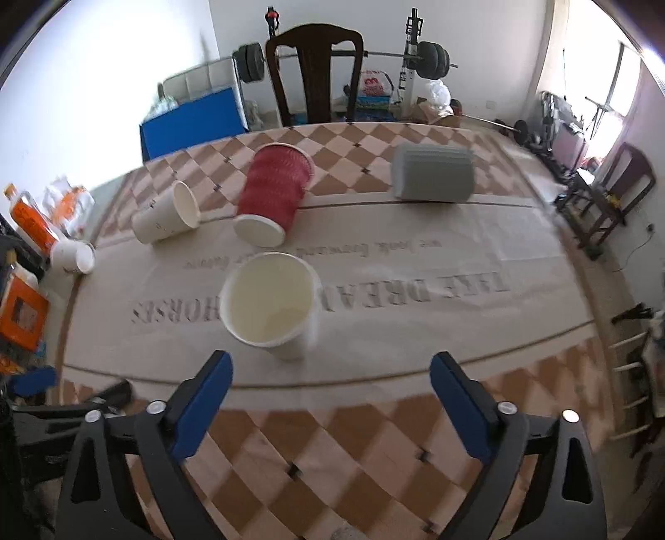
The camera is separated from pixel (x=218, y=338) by 25.5 cm.
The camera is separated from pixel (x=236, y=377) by 23.5 cm.
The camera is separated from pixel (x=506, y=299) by 26.5 cm.
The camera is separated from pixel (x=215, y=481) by 17.8 cm.
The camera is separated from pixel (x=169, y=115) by 76.5 cm.
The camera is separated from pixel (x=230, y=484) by 17.8 cm.
